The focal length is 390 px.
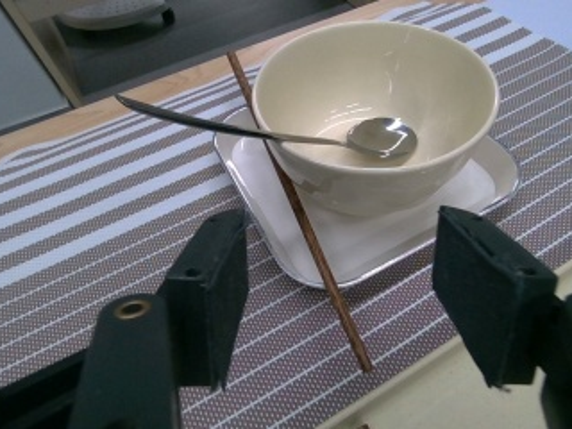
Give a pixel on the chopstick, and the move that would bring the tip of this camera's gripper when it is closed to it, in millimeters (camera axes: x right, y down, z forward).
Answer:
(304, 222), offset (-5, -3, 89)

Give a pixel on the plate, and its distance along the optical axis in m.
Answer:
(460, 192), 0.227 m

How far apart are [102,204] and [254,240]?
107 mm

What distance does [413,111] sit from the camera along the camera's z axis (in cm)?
24.3

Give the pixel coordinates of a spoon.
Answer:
(281, 134)

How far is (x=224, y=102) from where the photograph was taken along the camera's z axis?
12.47 inches

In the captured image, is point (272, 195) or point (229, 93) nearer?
point (272, 195)

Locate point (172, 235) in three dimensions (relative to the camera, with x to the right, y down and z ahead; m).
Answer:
(-0.068, 0.012, 0.236)

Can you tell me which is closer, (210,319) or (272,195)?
(210,319)

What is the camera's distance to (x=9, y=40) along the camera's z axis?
3.521ft

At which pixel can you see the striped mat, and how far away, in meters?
(65, 242), 0.242 meters

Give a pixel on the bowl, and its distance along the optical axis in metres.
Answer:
(376, 108), 0.251 metres

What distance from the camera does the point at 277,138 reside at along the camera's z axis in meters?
0.175

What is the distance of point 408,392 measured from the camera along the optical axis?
0.167 m

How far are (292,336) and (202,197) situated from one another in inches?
4.29

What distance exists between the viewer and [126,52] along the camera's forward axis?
1539 mm

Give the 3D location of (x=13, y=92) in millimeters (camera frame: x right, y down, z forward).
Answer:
(-799, -360, 1167)

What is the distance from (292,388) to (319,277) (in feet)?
0.182

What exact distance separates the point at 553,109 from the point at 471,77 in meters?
0.113

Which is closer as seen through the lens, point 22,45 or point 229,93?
point 229,93

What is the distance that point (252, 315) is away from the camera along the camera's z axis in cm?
20.0

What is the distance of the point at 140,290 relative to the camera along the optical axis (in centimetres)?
22.0
